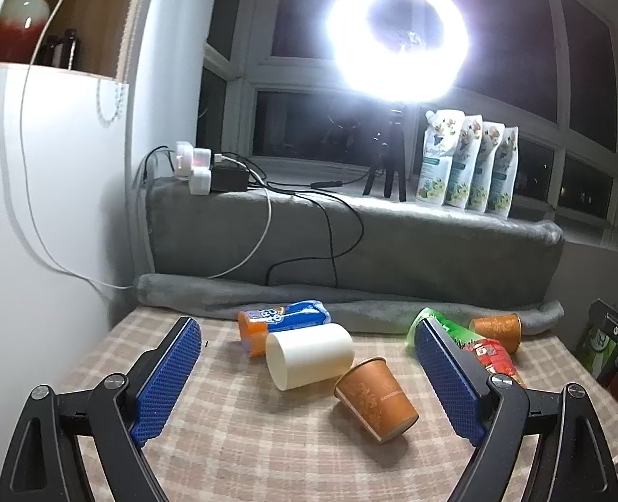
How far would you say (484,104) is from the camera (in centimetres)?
103.5

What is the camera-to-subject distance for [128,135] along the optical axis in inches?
16.93

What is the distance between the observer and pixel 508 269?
0.479 metres

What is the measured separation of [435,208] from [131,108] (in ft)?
1.913

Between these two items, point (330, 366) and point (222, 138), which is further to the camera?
point (222, 138)

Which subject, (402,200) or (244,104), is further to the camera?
(244,104)

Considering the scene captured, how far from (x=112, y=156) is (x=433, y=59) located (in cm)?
63.6

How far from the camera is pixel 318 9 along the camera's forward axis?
0.944 m

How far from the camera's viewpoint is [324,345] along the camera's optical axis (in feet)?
1.112

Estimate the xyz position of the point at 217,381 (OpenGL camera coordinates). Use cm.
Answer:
(-11.6, -16.7, -33.8)

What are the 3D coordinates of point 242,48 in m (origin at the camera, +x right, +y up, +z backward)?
(-0.271, 0.821, -0.969)

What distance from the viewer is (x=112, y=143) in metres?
0.397

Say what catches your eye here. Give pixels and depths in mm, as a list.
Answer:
- white cup [309,354]: 326 mm
- orange paper cup [376,400]: 272 mm
- checked counter [228,438]: 258 mm

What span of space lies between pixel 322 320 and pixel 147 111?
501 mm

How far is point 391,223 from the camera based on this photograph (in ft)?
1.516

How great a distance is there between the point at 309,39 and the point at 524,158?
1.174 meters

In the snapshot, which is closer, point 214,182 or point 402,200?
point 214,182

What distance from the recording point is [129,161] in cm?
45.0
